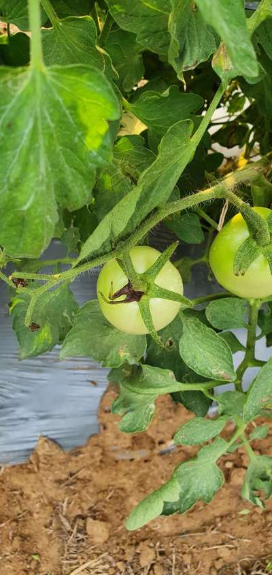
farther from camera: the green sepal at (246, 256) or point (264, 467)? point (264, 467)
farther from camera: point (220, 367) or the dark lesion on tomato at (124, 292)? point (220, 367)
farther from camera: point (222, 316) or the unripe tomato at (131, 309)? point (222, 316)
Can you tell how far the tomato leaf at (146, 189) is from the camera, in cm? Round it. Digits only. 56
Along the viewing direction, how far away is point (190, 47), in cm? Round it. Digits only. 54
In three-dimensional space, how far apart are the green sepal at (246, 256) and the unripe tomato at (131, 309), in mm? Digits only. 87
